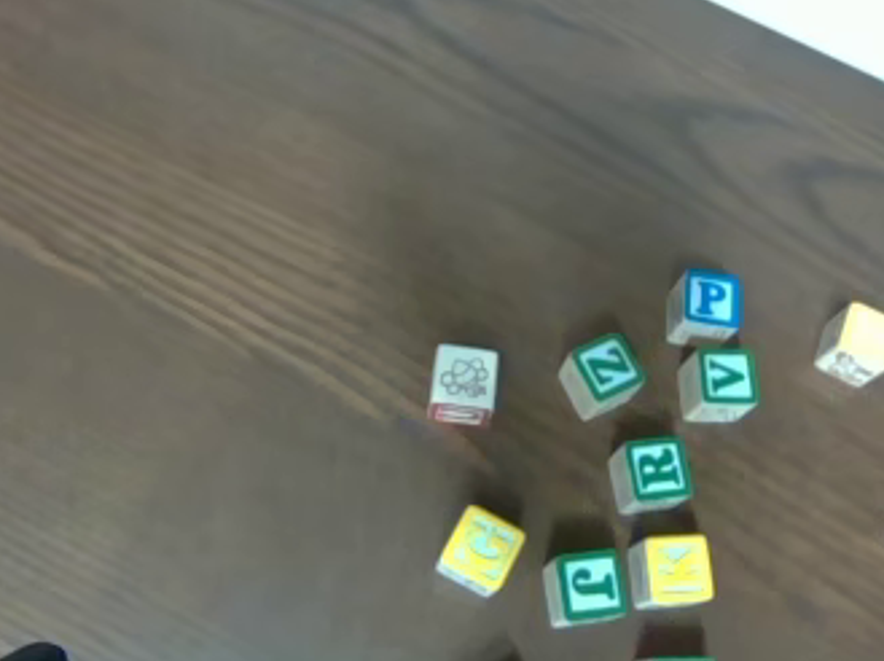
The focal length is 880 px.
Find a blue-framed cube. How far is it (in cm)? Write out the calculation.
Location: (705, 302)
Opposite edges: (667, 307), (742, 307)
Apparent size = 742 - 667 = 75 px
Physical size ~ 3.9 cm
Depth = focal length * physical size / apparent size = 880 * 3.9 / 75 = 45.8 cm
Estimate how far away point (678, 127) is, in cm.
53.0
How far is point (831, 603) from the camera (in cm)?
44.2
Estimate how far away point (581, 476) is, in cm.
44.7
